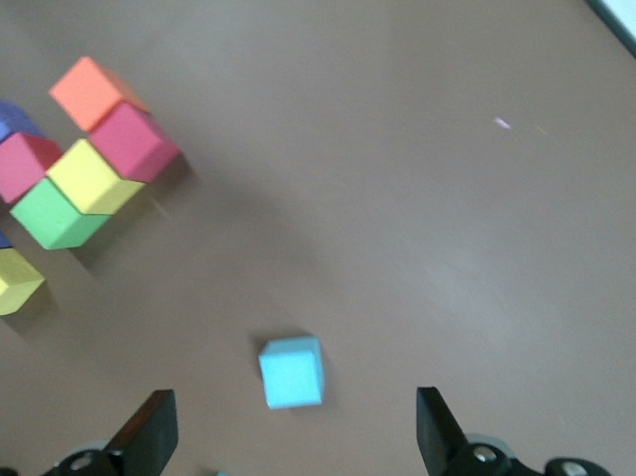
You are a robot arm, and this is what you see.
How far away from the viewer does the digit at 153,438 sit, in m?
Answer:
It's roughly 0.130 metres from the lens.
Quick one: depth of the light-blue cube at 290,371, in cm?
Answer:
Roughly 45.4 centimetres.
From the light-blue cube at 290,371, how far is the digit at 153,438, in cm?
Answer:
roughly 33.5 centimetres
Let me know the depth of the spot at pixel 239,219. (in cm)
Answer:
Roughly 51.1 centimetres.
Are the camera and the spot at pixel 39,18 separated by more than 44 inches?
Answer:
No
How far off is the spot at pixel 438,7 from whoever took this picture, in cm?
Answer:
About 48.0 centimetres.
